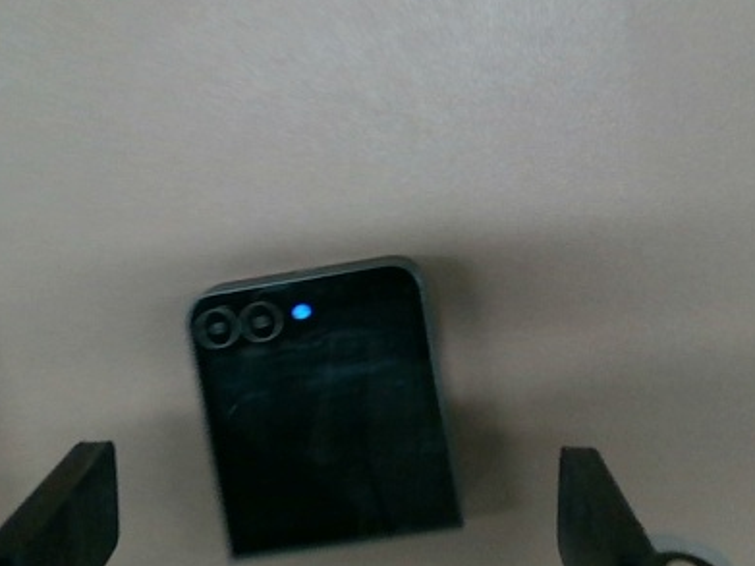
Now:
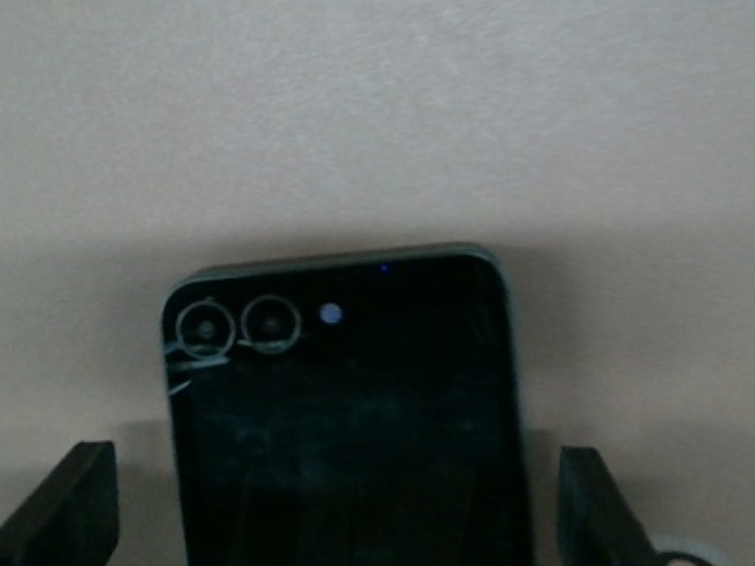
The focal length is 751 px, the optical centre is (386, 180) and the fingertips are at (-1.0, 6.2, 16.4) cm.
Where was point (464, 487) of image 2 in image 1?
[401, 422]
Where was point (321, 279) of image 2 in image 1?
[293, 288]
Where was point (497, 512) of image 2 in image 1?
[424, 438]
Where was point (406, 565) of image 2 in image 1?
[365, 475]
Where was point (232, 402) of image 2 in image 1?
[240, 373]
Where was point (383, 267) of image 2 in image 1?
[335, 278]
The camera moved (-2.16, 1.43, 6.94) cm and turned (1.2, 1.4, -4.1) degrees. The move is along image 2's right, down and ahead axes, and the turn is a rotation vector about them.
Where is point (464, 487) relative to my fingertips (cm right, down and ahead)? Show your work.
In image 1: (401, 422)
Lens distortion: small
Corrected for the turn = (401, 422) rotated by (-1.2, -1.4, 4.1) degrees = (365, 439)
Shift in x = 365 − 464 = -99 px
Pixels from centre = 365 − 386 = -21 px
Depth = (focal length × move right − pixels from centre × move ahead) ÷ shift = (751 × (-2.16) − (-21) × 6.94) ÷ (-99) = (-1622.16 − (-145.74)) ÷ (-99) = -1476.42 ÷ (-99) = 14.9 cm
Right of the camera = (x − centre x) × depth ÷ focal length = (464 − 386) × 14.9 ÷ 751 = 1.5 cm
Down from the camera = (y − centre y) × depth ÷ focal length = (487 − 180) × 14.9 ÷ 751 = 6.1 cm
Offset = (right, down, depth) − fingertips = (1.5, 6.1, 14.9) − (-1.0, 6.2, 16.4) = (2.5, -0.1, -1.5) cm
Would the fingertips close on that exact spot? maybe
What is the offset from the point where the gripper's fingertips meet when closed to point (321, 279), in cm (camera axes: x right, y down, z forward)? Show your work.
In image 1: (293, 288)
Lens distortion: small
Corrected for the turn = (293, 288) rotated by (-1.2, -1.4, 4.1) degrees = (266, 297)
Shift in x = 266 − 321 = -55 px
Pixels from centre = 266 − 386 = -120 px
Depth = (focal length × move right − pixels from centre × move ahead) ÷ shift = (751 × (-2.16) − (-120) × 6.94) ÷ (-55) = (-1622.16 − (-832.8)) ÷ (-55) = -789.36 ÷ (-55) = 14.4 cm
Right of the camera = (x − centre x) × depth ÷ focal length = (321 − 386) × 14.4 ÷ 751 = -1.2 cm
Down from the camera = (y − centre y) × depth ÷ focal length = (279 − 180) × 14.4 ÷ 751 = 1.9 cm
Offset = (right, down, depth) − fingertips = (-1.2, 1.9, 14.4) − (-1.0, 6.2, 16.4) = (-0.2, -4.3, -2.0) cm
Would the fingertips close on that exact spot? no
